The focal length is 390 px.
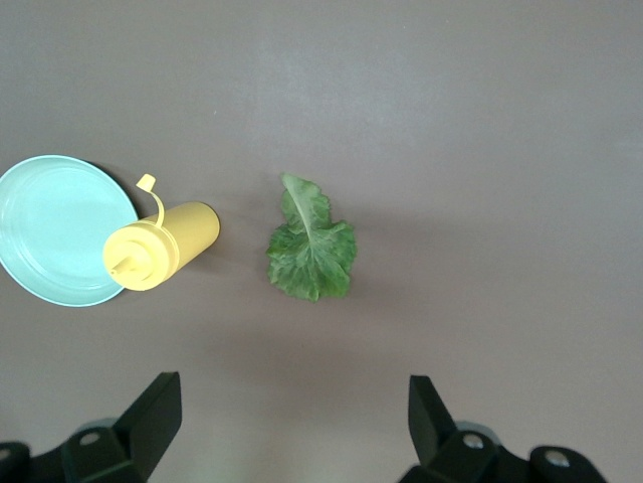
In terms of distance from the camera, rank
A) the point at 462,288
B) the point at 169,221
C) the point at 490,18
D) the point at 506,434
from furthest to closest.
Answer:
the point at 506,434 > the point at 462,288 > the point at 490,18 > the point at 169,221

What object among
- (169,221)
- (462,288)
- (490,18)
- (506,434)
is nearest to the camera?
(169,221)

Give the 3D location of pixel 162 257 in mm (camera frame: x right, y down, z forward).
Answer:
(-148, 13, 354)

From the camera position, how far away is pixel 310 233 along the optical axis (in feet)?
1.616

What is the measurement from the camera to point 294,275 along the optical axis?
51.5 cm

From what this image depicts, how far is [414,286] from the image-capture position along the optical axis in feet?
1.721

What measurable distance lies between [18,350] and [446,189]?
0.649 meters

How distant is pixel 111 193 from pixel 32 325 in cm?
24.1

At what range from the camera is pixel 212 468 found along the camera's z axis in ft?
1.985

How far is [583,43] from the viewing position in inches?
17.65

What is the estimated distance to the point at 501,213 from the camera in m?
0.498

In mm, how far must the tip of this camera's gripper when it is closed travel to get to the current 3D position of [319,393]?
435

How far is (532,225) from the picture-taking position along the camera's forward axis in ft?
1.641

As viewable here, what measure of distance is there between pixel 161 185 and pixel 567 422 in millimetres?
665

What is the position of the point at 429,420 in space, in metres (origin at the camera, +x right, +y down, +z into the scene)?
(0.032, 0.054, 0.118)

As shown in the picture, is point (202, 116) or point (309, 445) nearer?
point (202, 116)

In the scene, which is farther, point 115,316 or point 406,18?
point 115,316

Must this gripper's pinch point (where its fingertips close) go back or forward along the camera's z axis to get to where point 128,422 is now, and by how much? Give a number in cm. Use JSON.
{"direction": "back", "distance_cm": 4.8}

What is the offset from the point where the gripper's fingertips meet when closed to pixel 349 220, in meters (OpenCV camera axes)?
(0.043, -0.089, 0.343)

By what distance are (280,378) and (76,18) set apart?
0.529 meters

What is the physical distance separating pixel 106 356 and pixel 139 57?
0.413 meters

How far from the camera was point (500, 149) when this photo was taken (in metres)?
0.479

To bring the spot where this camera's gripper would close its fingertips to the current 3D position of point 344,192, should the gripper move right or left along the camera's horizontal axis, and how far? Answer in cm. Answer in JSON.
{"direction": "right", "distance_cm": 3.6}

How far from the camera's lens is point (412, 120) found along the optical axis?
474 millimetres

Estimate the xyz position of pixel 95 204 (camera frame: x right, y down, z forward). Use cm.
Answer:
(-29.8, -5.0, 50.4)

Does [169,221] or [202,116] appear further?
[202,116]

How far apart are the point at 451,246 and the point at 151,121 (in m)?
0.415
